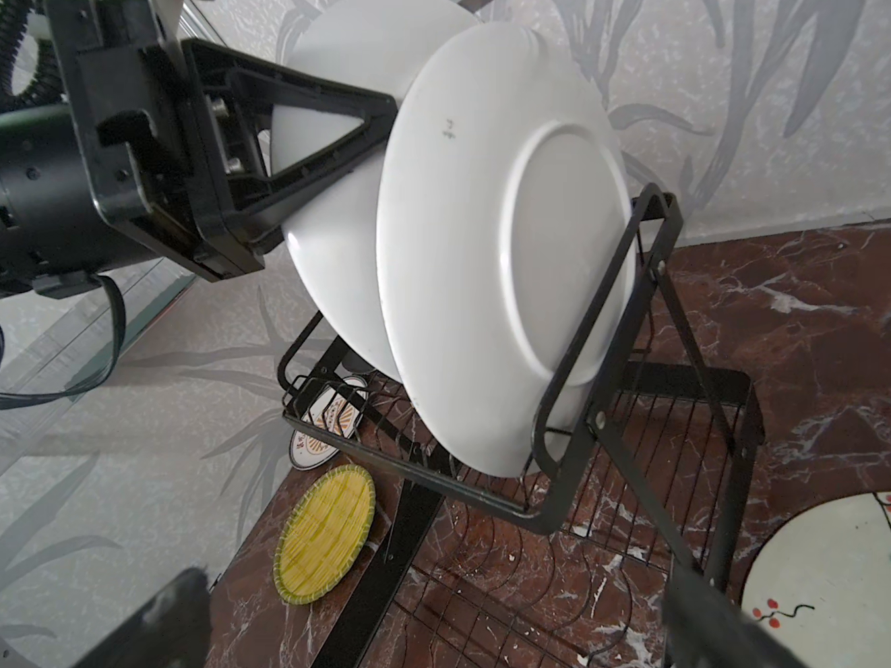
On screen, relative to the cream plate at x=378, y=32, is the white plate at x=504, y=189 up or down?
Down
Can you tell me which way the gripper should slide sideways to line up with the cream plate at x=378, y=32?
Left
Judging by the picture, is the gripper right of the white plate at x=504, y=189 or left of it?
Left
